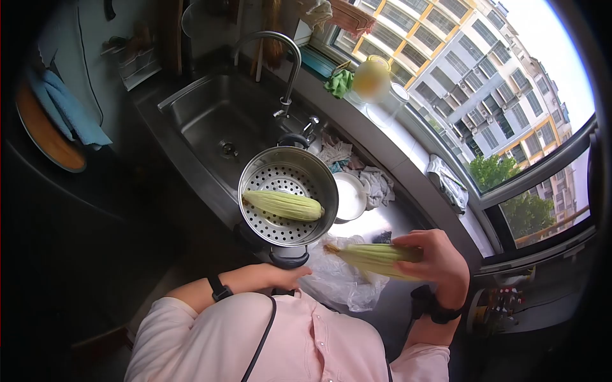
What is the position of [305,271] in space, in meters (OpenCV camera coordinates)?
(0.005, 0.217, 0.434)

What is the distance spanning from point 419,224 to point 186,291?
881 millimetres

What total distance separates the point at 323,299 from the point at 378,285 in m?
0.174

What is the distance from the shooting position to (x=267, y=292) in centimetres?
34.3

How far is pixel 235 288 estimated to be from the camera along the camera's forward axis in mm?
305

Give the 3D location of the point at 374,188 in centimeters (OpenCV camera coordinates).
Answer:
(26.0, 3.0, 69.1)

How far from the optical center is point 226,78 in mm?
887

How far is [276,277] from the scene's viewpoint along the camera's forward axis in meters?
0.359

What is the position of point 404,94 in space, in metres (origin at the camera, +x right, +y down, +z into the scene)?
(0.339, -0.287, 0.549)

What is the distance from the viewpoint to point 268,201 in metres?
0.463

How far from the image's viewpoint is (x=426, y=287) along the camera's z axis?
0.249m

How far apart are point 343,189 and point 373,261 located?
15.42 inches

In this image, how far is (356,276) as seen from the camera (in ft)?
1.803

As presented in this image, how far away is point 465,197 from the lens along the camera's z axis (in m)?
0.615

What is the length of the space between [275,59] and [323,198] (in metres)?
0.533

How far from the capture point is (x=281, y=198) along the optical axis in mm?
463
